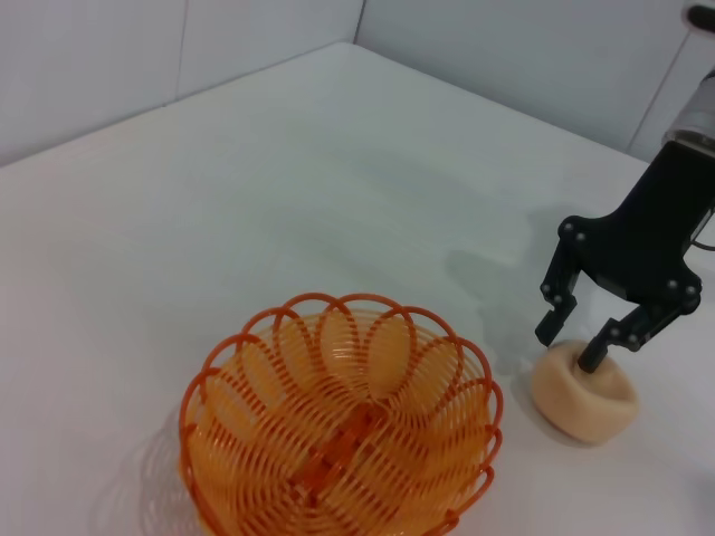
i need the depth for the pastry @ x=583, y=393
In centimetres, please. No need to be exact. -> 39cm.
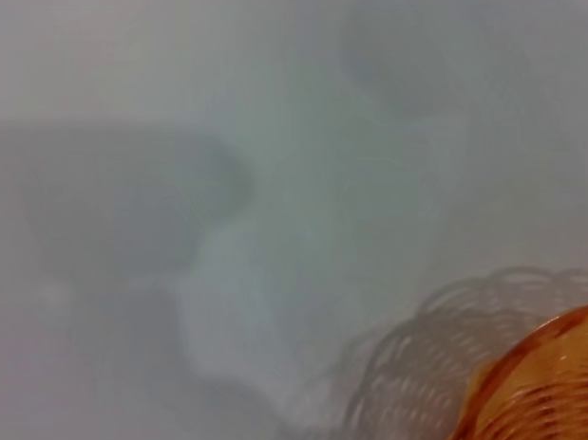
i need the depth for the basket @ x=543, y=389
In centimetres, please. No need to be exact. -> 20cm.
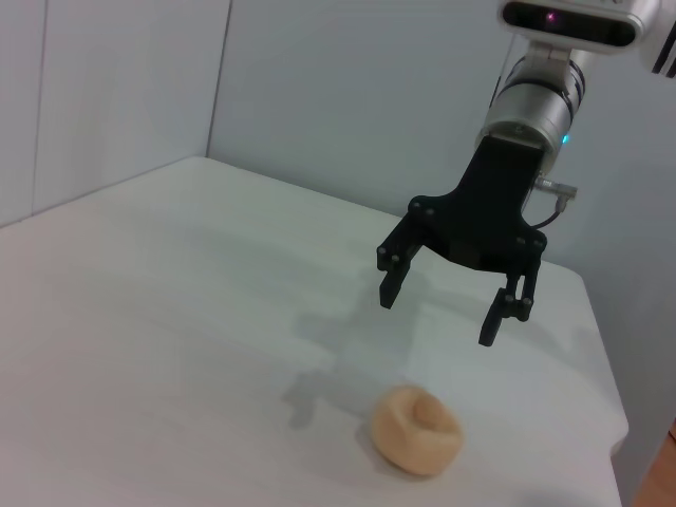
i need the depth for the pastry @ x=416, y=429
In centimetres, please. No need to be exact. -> 41cm.
